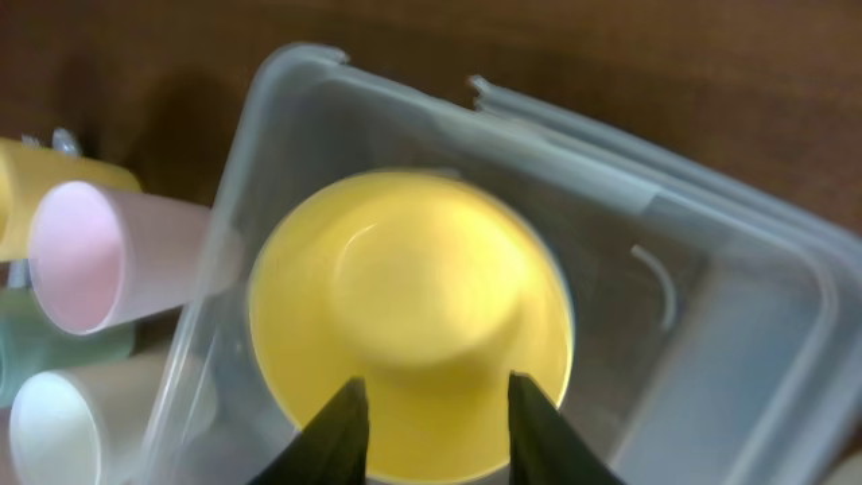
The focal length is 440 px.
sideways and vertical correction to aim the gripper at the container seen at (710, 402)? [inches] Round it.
5 to the right; 3 down
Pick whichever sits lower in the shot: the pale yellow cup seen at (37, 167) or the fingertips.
the fingertips
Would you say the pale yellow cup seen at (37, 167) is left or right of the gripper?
left
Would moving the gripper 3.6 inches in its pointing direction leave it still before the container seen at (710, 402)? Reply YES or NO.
NO
